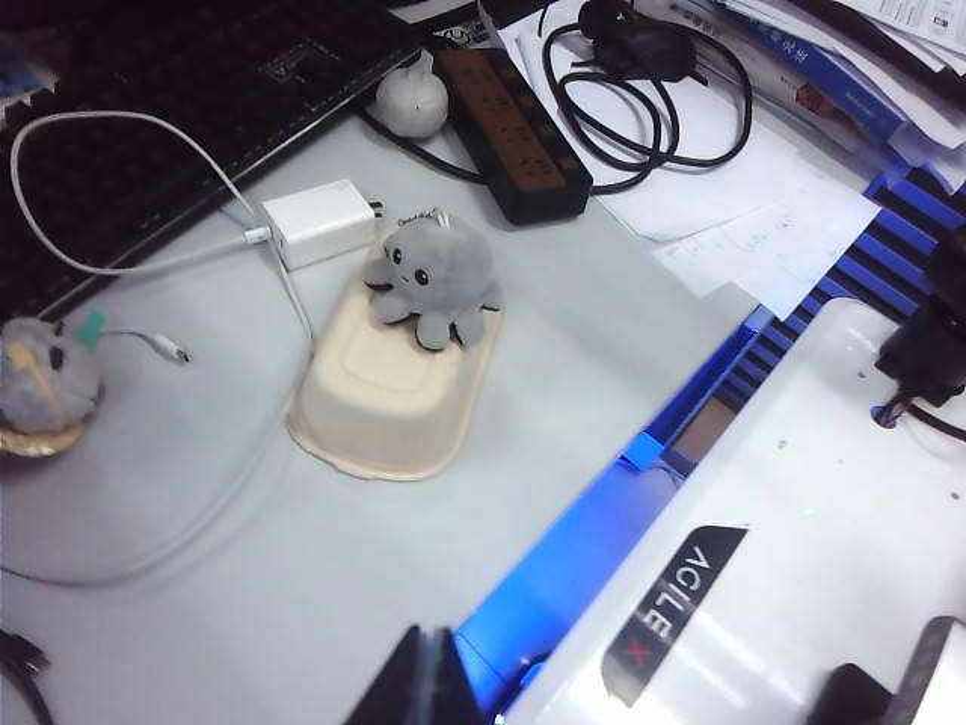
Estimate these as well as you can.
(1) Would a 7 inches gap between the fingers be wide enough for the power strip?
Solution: yep
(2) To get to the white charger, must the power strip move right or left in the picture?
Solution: left
